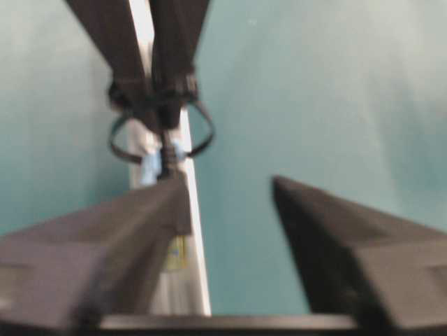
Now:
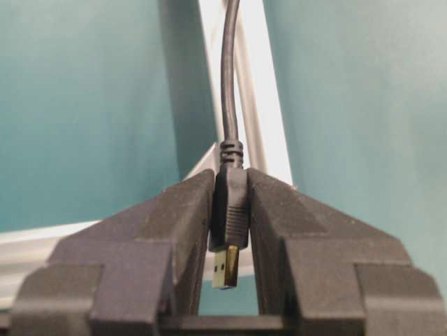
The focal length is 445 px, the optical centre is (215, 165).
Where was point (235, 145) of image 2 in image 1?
moved
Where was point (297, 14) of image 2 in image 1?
[234, 209]
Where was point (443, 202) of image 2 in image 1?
out of view
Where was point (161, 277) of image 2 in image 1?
on the gripper
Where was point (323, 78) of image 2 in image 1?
[261, 278]
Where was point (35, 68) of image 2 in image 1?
out of view
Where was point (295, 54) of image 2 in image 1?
[232, 253]
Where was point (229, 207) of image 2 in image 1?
moved
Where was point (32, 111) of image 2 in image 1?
out of view
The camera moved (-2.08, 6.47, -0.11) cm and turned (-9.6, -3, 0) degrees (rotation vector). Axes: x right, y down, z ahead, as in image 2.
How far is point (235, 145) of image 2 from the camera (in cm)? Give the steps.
In image 1: it moved, so can't triangulate
Depth ≈ 15.6 cm
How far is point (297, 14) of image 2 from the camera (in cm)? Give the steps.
In image 1: (234, 209)
Lens distortion: small
With the camera's turn undone = (234, 209) rotated by (9.6, 3, 0) degrees = (257, 134)
Disparity in y = 134 - 14 = 120 px
Pixels from centre = 134 - 165 = -31 px
Depth = (focal length × move down - pixels from centre × move ahead) / disparity = (445 × 6.47 - (-31) × (-0.11)) / 120 = (2879.15 - 3.41) / 120 = 2875.74 / 120 = 24.0 cm
